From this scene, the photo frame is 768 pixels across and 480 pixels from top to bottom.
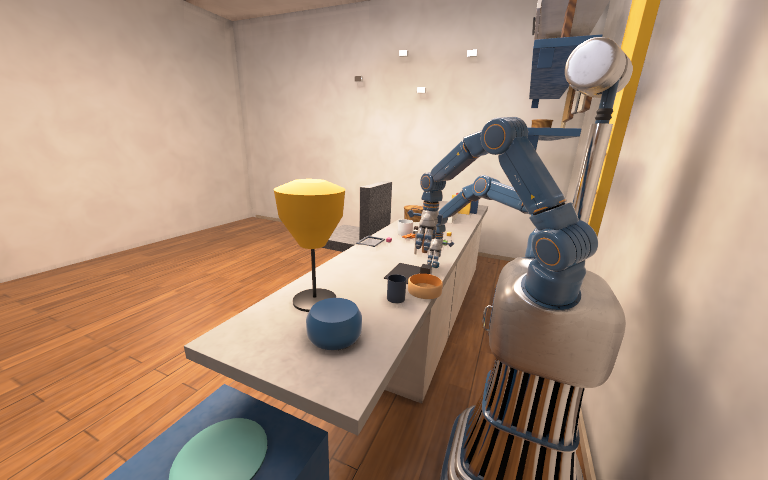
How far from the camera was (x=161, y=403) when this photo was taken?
165.9 centimetres

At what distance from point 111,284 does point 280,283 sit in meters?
1.57

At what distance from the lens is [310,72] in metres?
4.28

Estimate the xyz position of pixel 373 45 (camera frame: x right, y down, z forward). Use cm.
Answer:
(-13.2, -244.0, 383.0)

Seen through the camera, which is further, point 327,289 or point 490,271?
point 490,271

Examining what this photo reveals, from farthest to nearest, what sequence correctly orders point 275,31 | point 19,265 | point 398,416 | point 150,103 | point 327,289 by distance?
point 275,31
point 150,103
point 19,265
point 398,416
point 327,289

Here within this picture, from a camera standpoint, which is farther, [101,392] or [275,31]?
[275,31]

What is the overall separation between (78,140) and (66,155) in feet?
0.64

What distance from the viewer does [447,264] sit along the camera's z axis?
67.66 inches

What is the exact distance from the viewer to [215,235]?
14.479ft

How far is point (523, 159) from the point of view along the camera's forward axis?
785 mm

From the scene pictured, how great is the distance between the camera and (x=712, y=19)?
103.6 cm

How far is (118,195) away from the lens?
3597mm

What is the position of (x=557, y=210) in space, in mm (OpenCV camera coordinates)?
(430, -73, 756)

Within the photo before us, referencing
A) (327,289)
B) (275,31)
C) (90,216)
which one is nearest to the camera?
(327,289)

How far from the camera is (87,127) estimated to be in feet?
10.66

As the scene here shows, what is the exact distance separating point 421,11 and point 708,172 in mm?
3595

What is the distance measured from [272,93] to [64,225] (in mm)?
3007

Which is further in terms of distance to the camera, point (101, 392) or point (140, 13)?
point (140, 13)

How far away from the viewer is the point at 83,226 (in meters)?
3.35

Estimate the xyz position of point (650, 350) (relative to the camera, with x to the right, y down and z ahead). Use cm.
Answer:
(93.2, 38.6, 106.8)

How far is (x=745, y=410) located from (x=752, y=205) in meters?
0.46

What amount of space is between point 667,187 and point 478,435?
116.9 centimetres
